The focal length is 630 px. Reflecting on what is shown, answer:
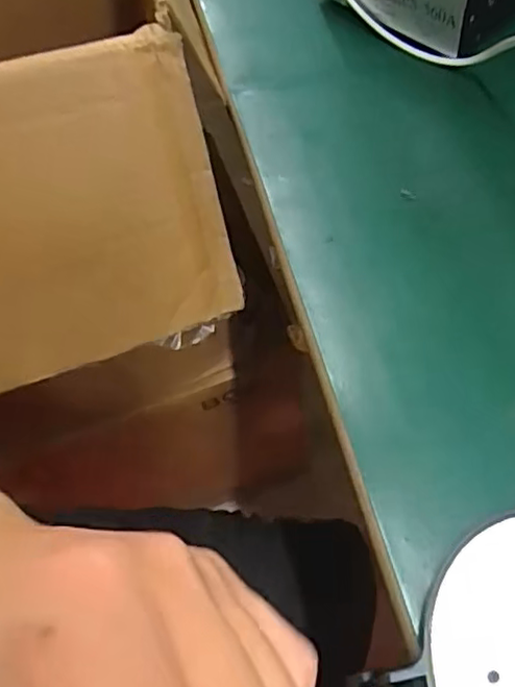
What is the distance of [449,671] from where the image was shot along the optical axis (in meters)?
0.231

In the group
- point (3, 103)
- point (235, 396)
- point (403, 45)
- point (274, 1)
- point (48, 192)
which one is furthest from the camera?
point (274, 1)

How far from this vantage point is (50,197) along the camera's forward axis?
0.355 m

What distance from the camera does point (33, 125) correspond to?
1.066 ft

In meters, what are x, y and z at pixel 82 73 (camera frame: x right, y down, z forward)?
(-0.090, -0.139, 0.318)

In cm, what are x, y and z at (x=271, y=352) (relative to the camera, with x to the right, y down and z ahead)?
(1.7, 0.7, 72.3)

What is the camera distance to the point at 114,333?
407 millimetres

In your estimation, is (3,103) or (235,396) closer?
(3,103)

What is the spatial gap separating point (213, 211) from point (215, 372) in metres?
0.293

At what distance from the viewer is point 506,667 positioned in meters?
0.231

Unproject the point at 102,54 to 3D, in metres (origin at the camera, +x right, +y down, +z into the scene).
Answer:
(-0.081, -0.151, 0.319)

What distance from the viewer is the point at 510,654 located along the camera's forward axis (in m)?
0.233

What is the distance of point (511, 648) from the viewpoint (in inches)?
9.18

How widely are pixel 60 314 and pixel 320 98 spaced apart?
209mm

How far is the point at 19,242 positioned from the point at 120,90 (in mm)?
105

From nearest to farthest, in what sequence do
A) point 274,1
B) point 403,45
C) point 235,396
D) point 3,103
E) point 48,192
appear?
1. point 3,103
2. point 48,192
3. point 403,45
4. point 235,396
5. point 274,1

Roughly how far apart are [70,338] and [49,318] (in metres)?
0.018

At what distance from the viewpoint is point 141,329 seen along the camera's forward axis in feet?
1.355

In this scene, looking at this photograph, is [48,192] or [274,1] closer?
[48,192]

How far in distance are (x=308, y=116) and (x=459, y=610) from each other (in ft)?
0.925

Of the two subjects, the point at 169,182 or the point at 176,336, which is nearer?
the point at 169,182

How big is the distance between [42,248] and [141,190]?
0.066 meters

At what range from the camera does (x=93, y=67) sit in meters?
0.319
